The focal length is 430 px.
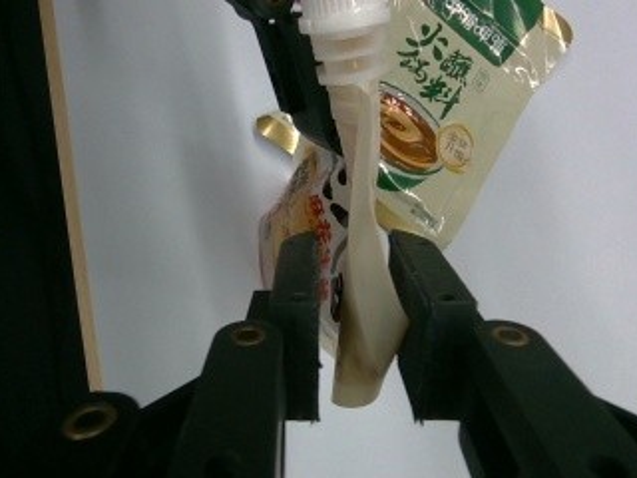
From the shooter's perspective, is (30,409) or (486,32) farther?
(486,32)

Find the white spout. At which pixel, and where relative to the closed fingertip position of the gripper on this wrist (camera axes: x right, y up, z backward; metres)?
[341,38], offset (-0.005, 0.041, 0.038)

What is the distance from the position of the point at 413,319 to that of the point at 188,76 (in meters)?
0.204

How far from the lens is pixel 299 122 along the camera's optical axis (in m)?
0.109

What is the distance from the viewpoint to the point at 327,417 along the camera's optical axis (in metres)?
0.225

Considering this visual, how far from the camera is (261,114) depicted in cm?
24.0

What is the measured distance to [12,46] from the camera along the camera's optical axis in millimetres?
231

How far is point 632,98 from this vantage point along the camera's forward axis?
0.961ft

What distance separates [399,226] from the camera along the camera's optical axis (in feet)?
0.796

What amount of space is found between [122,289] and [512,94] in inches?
10.07

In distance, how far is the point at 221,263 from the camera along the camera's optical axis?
0.225 m

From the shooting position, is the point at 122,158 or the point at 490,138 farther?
the point at 490,138

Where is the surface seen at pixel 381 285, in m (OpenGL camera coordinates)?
(0.013, -0.009, -0.087)

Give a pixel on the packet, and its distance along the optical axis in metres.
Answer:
(452, 98), 0.253 metres

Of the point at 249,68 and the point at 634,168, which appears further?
the point at 634,168

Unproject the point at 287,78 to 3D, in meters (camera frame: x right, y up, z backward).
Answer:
(-0.007, 0.037, -0.101)

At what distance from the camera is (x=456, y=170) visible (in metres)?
0.248

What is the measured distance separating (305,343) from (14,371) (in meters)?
0.206

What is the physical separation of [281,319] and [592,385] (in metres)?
0.259
